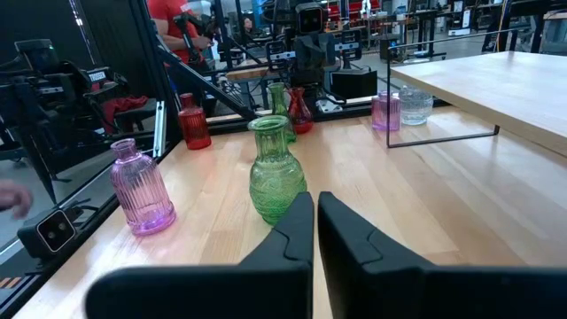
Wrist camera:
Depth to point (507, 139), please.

Close to 50.5cm.

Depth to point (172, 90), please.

Close to 73.5cm.

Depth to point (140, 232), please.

Close to 39.1cm.

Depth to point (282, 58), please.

Close to 55.1cm.

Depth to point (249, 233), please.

Close to 36.7cm.

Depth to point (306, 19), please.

Close to 53.4cm.

